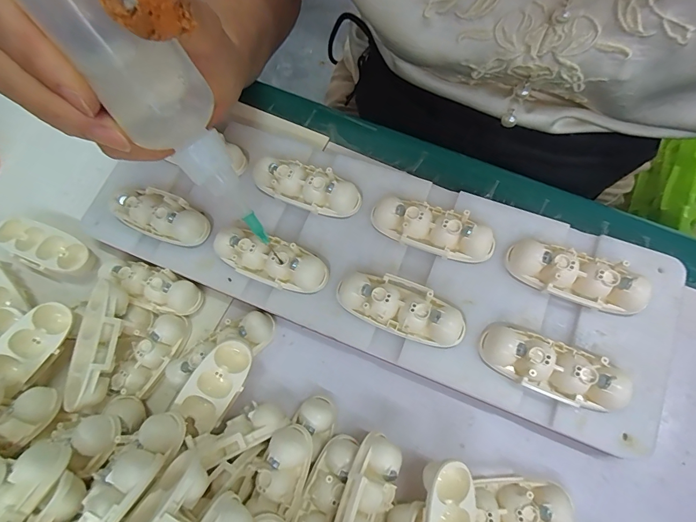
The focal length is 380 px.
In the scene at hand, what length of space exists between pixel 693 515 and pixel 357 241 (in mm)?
200

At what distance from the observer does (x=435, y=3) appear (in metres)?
0.215

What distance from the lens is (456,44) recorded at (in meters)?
0.223

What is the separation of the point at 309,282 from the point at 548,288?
4.57 inches

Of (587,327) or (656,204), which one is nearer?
(587,327)

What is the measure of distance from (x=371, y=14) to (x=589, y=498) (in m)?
0.280

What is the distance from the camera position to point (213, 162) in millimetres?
159

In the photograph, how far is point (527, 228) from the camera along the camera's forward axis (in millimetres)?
202

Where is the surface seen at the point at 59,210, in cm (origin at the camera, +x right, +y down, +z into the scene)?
(-19.5, -3.4, 26.0)

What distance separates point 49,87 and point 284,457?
0.171 metres

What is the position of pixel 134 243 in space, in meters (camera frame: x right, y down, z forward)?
(-0.125, -0.011, 0.226)

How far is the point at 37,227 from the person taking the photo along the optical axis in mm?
237

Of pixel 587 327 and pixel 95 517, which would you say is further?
pixel 587 327

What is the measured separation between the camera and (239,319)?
0.716 ft

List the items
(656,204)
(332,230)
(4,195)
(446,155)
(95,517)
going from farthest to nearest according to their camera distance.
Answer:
(656,204)
(4,195)
(446,155)
(332,230)
(95,517)

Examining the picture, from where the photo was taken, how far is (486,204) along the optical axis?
8.20 inches

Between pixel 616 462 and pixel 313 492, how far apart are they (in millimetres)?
142

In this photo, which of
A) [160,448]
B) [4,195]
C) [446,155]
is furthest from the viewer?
[4,195]

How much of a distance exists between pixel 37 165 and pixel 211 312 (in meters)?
0.174

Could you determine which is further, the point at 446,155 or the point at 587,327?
the point at 446,155

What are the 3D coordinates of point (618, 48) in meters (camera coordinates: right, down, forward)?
(0.144, -0.113, 0.204)

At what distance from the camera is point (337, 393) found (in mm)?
206

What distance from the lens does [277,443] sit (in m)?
0.175
